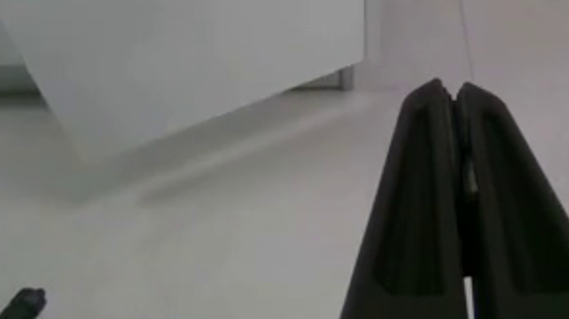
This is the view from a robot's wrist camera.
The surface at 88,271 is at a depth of 85.8cm.
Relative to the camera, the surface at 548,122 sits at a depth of 90.2cm.
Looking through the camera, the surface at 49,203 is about 93.2cm away.
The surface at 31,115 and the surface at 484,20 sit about 74.7cm from each other.
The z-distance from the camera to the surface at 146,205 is 90.8cm.
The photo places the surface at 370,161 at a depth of 90.0cm.
